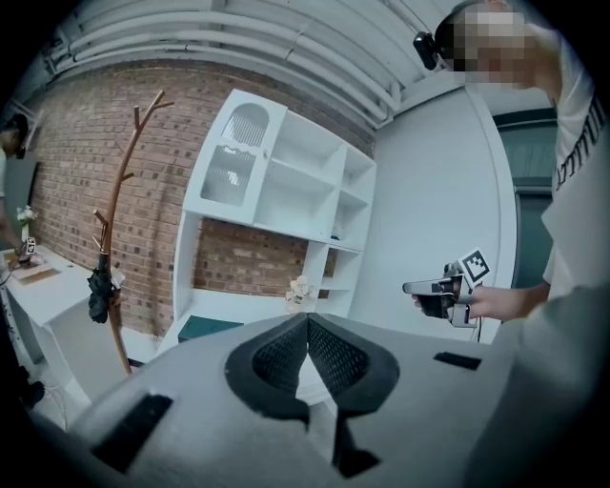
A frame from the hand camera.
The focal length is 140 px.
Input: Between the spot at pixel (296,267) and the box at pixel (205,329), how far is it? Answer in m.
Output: ~0.709 m
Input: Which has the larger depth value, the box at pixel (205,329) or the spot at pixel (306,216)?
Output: the spot at pixel (306,216)
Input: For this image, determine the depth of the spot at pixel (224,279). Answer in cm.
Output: ~84.4 cm
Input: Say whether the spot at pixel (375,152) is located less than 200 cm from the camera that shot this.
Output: yes
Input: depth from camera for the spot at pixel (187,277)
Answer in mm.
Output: ~618 mm
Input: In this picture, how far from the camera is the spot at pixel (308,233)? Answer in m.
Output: ~0.967 m
